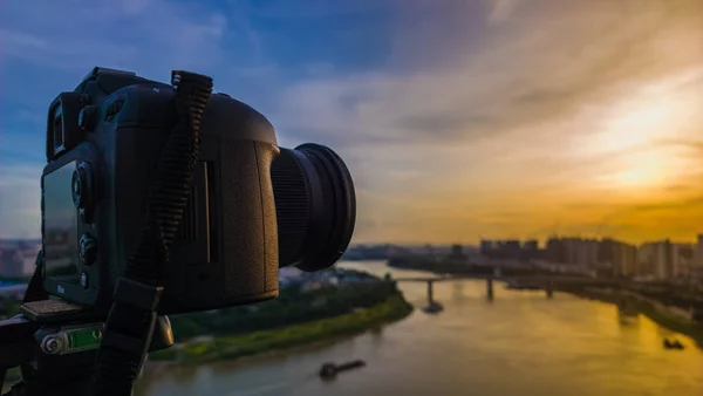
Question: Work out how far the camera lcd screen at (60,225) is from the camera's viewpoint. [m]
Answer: approx. 0.412 meters

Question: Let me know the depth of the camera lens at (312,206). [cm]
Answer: approx. 42.2 centimeters

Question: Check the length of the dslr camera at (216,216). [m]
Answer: approx. 0.150 meters

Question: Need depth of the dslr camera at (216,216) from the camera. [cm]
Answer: approx. 40.0 centimeters

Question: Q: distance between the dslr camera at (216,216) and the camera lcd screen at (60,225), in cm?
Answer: approx. 7.9 centimeters

